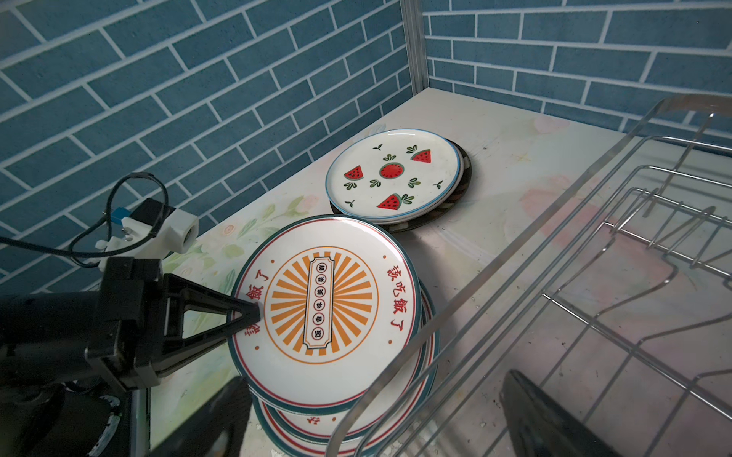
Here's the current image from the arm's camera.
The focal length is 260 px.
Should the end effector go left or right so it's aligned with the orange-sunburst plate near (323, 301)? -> left
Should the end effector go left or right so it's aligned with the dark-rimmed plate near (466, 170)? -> right
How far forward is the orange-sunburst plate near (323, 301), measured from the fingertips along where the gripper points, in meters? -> 0.146
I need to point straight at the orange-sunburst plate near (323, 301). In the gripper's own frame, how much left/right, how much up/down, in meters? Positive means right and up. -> -0.047, -0.084
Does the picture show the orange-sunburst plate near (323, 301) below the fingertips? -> no
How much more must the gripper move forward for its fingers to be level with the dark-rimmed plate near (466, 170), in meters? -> 0.317
